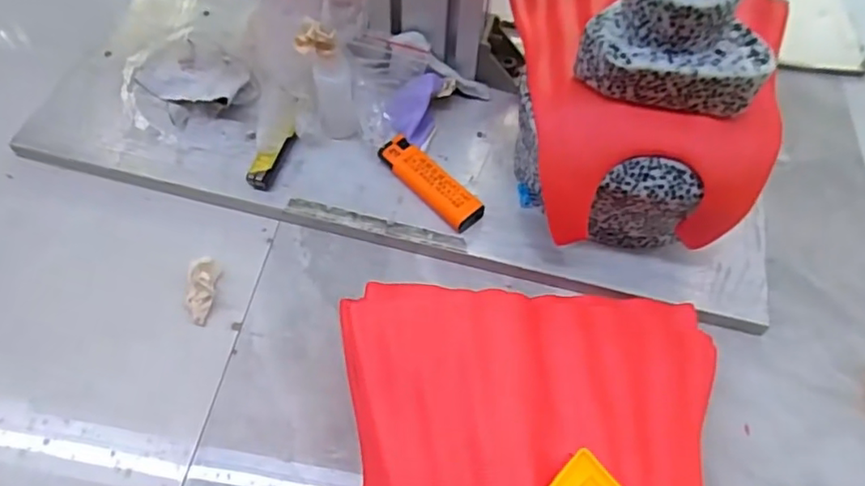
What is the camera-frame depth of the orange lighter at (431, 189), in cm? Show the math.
Edge pixels: (387, 142), (475, 223)
Real size across the view ≈ 7.8 cm
Size in the image = √((475 - 387)² + (223 - 142)²) = 120 px
Focal length ≈ 620 px
Distance from the camera = focal length · real size / size in the image = 620 · 7.8 / 120 = 40.3 cm
